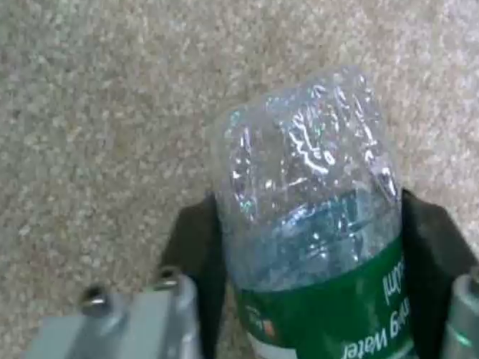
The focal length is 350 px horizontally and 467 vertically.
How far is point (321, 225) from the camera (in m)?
0.10
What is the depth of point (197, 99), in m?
0.13
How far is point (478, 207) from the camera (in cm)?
17.6
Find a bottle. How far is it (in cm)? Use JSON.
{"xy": [318, 236], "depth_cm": 9.9}
